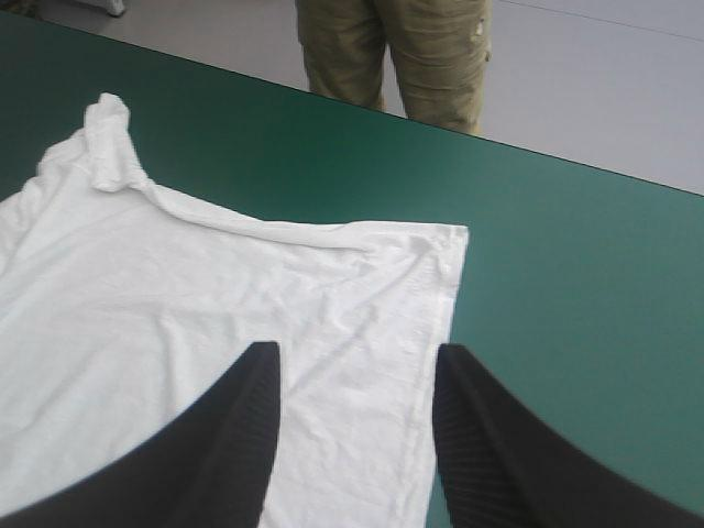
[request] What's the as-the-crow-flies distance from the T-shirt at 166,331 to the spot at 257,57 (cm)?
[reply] 174 cm.
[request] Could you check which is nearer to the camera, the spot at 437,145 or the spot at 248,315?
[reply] The spot at 248,315.
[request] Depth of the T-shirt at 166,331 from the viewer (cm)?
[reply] 55 cm.
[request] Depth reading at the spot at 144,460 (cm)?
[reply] 7 cm.
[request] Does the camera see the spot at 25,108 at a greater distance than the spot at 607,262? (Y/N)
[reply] Y.
